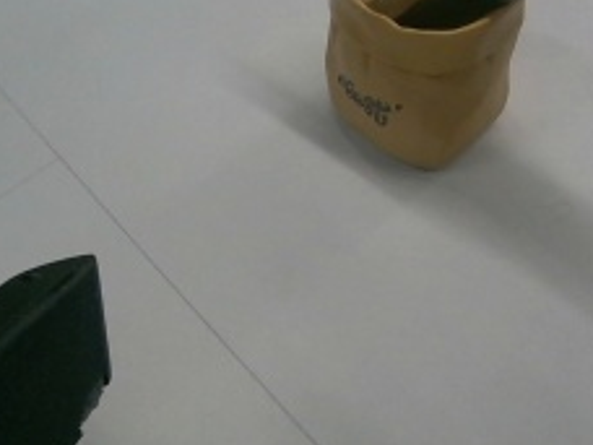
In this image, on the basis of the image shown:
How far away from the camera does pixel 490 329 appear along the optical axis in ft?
0.706

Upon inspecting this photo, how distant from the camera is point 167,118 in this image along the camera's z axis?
0.307 metres

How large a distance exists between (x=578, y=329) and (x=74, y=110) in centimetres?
27.5

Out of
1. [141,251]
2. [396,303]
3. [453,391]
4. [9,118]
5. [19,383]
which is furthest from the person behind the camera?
[9,118]

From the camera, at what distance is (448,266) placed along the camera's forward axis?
233 millimetres

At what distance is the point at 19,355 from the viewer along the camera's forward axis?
0.230 ft

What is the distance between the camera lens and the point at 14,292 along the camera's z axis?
0.081 m

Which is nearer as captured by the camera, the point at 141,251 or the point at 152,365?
the point at 152,365

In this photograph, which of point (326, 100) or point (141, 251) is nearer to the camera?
point (141, 251)

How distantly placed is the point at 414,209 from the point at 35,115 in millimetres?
217

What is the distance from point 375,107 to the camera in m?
0.243

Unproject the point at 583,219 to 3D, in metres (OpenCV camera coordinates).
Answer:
(0.123, -0.001, 0.235)

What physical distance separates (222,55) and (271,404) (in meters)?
0.204

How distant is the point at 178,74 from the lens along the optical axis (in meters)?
0.326

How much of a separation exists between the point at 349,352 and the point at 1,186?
20.0cm

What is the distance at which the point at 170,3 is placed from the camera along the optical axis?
0.363 meters

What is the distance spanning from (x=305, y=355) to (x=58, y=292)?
152 millimetres

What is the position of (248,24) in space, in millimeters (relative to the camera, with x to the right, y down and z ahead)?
(-28, -117, 341)

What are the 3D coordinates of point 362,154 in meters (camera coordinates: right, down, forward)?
(0.032, -0.032, 0.273)

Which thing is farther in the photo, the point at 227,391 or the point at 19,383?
the point at 227,391

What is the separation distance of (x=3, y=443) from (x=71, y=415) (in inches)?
0.57

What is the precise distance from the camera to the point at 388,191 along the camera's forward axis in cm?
25.9

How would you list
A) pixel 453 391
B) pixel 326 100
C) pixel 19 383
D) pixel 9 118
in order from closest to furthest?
pixel 19 383 → pixel 453 391 → pixel 326 100 → pixel 9 118
